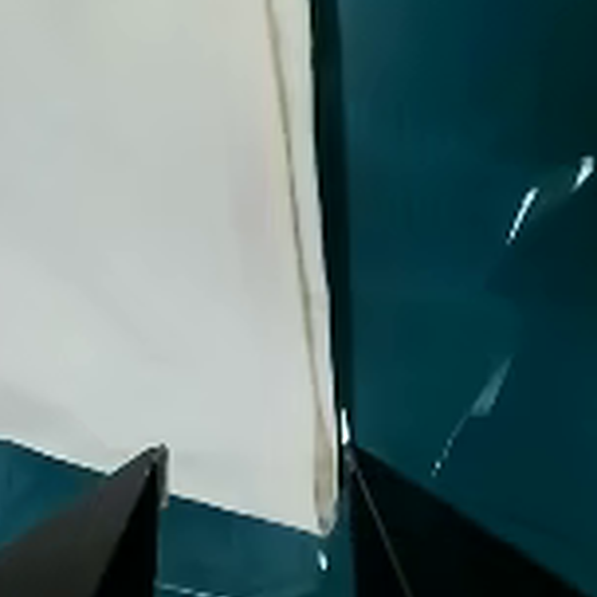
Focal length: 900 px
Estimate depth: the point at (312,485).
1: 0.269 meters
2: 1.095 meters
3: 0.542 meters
1

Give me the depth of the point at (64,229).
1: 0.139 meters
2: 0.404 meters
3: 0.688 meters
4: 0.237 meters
4

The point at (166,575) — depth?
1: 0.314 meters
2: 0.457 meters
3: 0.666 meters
1

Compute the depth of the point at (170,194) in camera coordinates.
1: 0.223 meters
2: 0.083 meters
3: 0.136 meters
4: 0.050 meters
1

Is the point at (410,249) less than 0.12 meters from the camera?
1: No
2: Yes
1

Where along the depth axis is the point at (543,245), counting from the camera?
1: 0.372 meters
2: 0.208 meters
2

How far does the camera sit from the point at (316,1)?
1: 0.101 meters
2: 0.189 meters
2

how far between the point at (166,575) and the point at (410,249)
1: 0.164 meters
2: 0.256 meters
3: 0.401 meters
1

